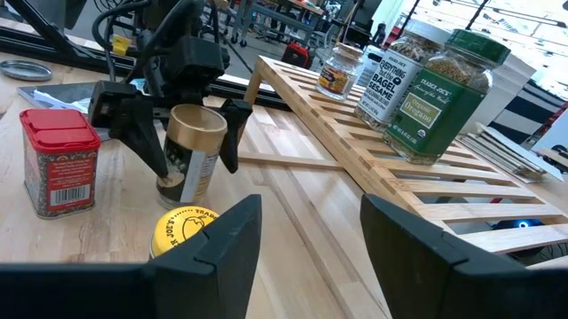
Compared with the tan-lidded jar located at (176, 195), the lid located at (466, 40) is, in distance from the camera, closer.
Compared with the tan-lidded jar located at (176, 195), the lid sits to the right in the photo.
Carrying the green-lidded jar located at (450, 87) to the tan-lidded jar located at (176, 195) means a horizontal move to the left in the frame.
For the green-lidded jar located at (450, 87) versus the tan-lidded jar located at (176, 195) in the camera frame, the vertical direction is up.
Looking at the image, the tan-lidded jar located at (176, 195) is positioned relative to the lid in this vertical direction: down.
